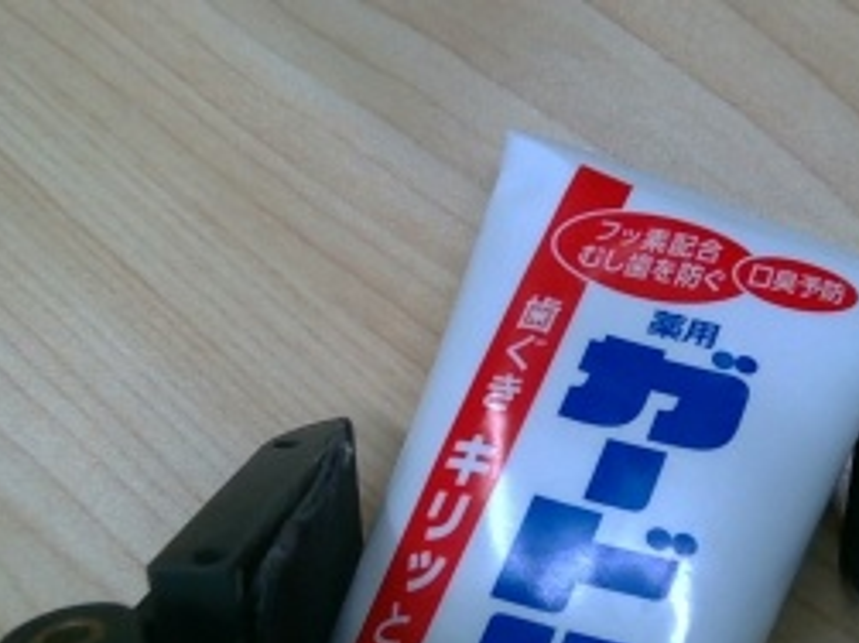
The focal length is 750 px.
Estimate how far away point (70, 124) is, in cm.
11.4
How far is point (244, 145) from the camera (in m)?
0.114
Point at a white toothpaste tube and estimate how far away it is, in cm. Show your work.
Position in the image: (621, 514)
Edges: (396, 476), (776, 613)
Apparent size = sqrt((776 - 396)^2 + (613 - 476)^2) = 404 px
Actual size ≈ 4.6 cm
Distance = focal length * actual size / apparent size = 750 * 4.6 / 404 = 8.5 cm
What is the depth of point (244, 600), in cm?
6.2
